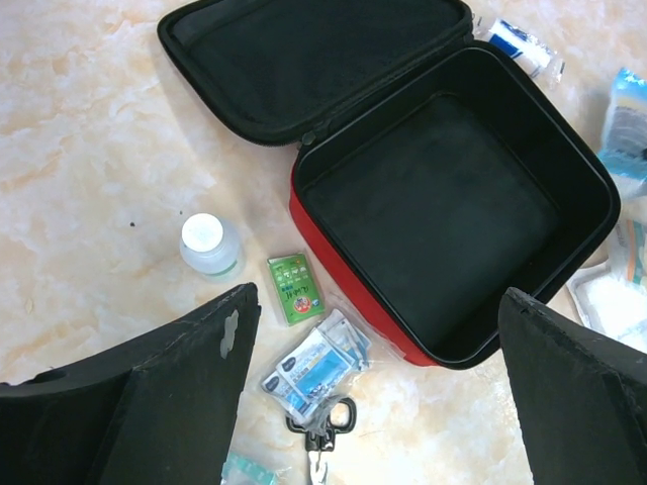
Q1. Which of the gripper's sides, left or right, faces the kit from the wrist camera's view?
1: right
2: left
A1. 1

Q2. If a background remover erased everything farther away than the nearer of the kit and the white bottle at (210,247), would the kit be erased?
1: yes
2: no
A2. 1

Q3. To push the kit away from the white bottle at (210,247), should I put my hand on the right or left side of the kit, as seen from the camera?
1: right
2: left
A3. 2

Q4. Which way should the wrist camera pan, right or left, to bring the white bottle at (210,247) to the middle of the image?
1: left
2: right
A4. 1

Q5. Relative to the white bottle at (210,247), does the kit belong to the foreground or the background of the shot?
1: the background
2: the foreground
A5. 1

